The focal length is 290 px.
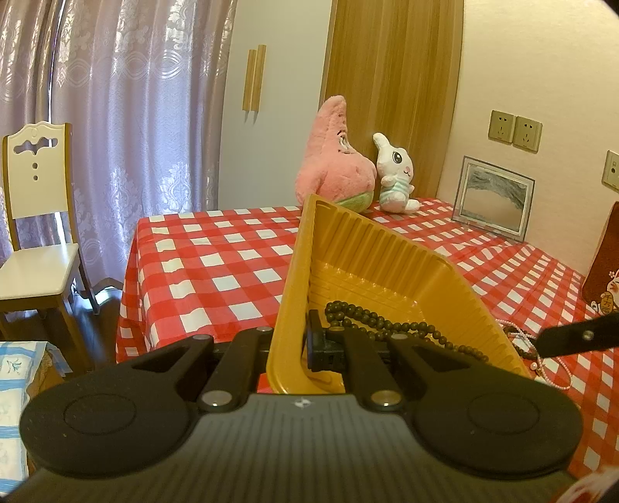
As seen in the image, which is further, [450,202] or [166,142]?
[166,142]

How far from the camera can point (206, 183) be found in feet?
4.214

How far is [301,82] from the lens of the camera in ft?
1.973

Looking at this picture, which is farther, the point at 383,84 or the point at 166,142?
the point at 166,142

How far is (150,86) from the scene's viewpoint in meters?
0.987

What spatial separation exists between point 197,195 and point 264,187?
60.8 cm

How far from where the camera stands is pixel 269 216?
21.12 inches

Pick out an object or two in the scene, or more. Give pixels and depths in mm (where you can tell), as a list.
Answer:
- cream chair (40, 269)
- yellow ribbed plastic tray (371, 248): 332 mm
- pale bead strand (557, 368)
- white rabbit plush (395, 174): 608 mm
- red bag (606, 263)
- pink star plush (337, 163): 493 mm

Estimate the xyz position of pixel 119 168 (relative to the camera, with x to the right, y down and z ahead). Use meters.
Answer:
(-0.803, -0.337, 1.057)

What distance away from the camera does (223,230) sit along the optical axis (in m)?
0.451

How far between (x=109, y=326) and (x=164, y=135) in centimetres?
92.8

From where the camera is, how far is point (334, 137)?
0.510 meters

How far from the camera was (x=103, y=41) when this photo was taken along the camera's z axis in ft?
2.466

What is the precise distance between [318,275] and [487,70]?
832mm

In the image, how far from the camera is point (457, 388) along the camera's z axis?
2.29 inches

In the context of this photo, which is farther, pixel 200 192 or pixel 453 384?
pixel 200 192

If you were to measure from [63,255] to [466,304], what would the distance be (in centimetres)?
126.6

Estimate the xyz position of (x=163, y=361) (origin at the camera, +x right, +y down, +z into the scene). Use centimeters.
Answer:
(-4.0, 3.3, 7.1)
